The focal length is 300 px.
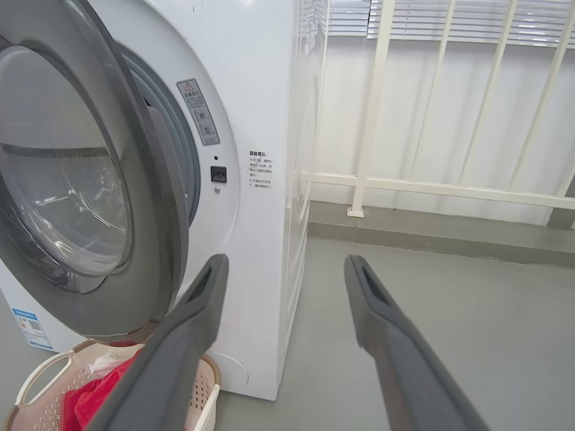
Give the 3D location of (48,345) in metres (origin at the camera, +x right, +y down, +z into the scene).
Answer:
(-0.543, 0.292, 0.612)

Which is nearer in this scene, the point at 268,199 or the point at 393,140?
the point at 268,199

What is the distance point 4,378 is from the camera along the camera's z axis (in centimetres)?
57.4

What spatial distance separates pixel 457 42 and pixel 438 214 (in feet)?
2.295

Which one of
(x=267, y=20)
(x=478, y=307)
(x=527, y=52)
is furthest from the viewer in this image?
(x=527, y=52)

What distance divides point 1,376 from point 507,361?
3.863 ft

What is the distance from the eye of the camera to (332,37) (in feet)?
3.990

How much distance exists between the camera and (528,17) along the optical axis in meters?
1.056

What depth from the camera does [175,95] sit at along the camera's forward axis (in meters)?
0.379

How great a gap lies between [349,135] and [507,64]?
0.620 meters

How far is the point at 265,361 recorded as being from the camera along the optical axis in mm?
503

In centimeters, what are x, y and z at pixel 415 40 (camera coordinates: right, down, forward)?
(49.6, -68.1, 120.4)

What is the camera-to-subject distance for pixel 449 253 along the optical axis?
1205 mm

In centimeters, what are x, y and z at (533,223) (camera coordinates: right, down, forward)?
(112.1, 3.7, 136.3)

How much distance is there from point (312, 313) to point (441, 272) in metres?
0.553

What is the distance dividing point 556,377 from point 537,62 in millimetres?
1077

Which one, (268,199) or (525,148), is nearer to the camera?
(268,199)

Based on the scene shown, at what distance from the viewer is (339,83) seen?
51.20 inches

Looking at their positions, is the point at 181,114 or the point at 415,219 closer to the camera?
the point at 181,114

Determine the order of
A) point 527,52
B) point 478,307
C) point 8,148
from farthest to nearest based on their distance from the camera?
1. point 527,52
2. point 478,307
3. point 8,148

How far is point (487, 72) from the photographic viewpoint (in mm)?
1188

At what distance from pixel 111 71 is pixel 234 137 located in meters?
0.159

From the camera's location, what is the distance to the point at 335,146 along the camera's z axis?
1.388m
